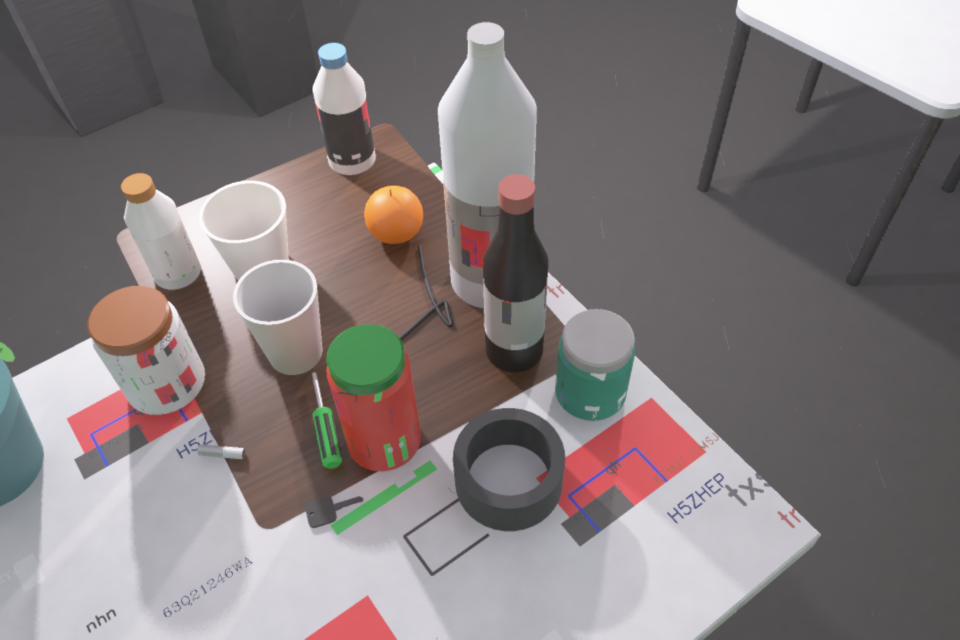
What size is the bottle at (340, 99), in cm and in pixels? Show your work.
True size ≈ 15.9 cm
Edge pixels: (330, 44), (355, 173)
Size in pixels = sqrt((355 - 330)^2 + (173 - 44)^2) = 131 px
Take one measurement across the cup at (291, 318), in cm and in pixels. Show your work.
True size ≈ 11.4 cm
Edge pixels: (258, 265), (318, 361)
Size in pixels = sqrt((318 - 258)^2 + (361 - 265)^2) = 113 px
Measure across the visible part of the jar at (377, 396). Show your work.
True size ≈ 6.5 cm
Edge pixels: (337, 408), (412, 386)
Size in pixels = sqrt((412 - 337)^2 + (408 - 386)^2) = 78 px
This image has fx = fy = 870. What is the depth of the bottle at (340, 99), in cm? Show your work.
Distance = focal length * true size / size in pixels = 870 * 15.9 / 131 = 105.6 cm
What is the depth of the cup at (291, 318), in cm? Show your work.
Distance = focal length * true size / size in pixels = 870 * 11.4 / 113 = 87.8 cm
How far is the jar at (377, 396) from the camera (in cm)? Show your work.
Distance = focal length * true size / size in pixels = 870 * 6.5 / 78 = 72.5 cm
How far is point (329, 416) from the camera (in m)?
0.835
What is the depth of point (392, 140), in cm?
109.7
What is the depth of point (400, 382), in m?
0.721
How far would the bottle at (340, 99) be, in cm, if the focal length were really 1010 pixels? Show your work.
Distance = focal length * true size / size in pixels = 1010 * 15.9 / 131 = 122.6 cm
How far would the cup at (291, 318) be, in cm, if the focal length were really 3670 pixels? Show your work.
Distance = focal length * true size / size in pixels = 3670 * 11.4 / 113 = 370.2 cm
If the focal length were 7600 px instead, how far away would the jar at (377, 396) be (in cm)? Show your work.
Distance = focal length * true size / size in pixels = 7600 * 6.5 / 78 = 633.3 cm
